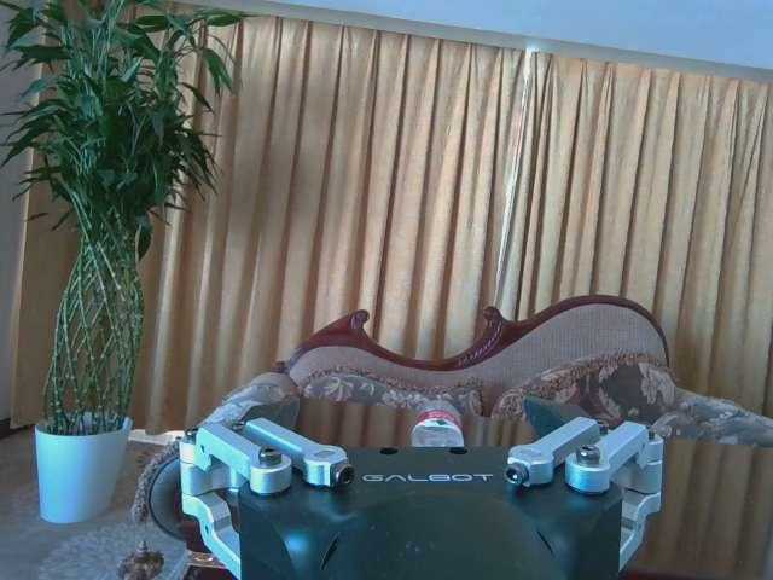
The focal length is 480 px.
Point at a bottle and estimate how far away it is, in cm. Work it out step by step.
Position in the image: (439, 425)
Edge pixels: (416, 423), (460, 423)
Span in the image = 460 - 416 = 44 px
Physical span ~ 5.7 cm
Distance from the camera = focal length * physical span / span in the image = 480 * 5.7 / 44 = 62.2 cm
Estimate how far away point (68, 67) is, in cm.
171.3
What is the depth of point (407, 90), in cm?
253.6
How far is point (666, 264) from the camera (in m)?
2.637
